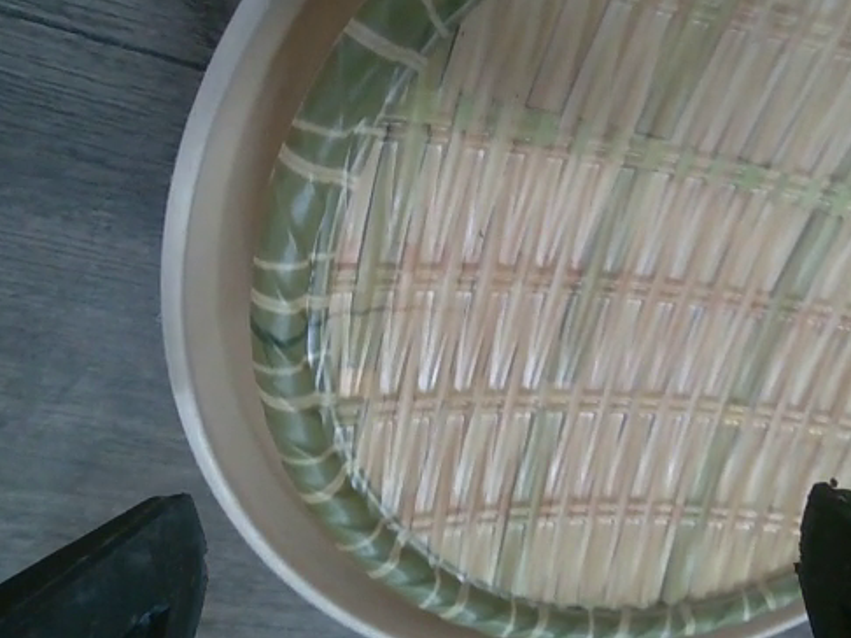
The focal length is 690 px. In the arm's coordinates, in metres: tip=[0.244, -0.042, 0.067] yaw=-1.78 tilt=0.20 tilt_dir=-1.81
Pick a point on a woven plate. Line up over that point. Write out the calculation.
Woven plate: pixel (659, 216)
Going straight down, the gripper lands at: (452, 358)
Error right in the image ≈ 0.043 m
Error up in the image ≈ 0.025 m
Image right, in the arm's axes = (cos(yaw), sin(yaw)) = (cos(-1.78), sin(-1.78)) = (-0.208, -0.978)
Image up, in the arm's axes = (-sin(yaw), cos(yaw)) = (0.978, -0.208)
Move = error right * image right + error up * image up = 0.043 * (-0.208, -0.978) + 0.025 * (0.978, -0.208) = (0.016, -0.047) m
Goal = tip + move = (0.244, -0.042) + (0.016, -0.047) = (0.260, -0.089) m
Length of the move = sqrt(0.016^2 + (-0.047)^2) = 0.050 m
Lined up before the move (within 0.02 m)? 0.050 >= 0.02, so no
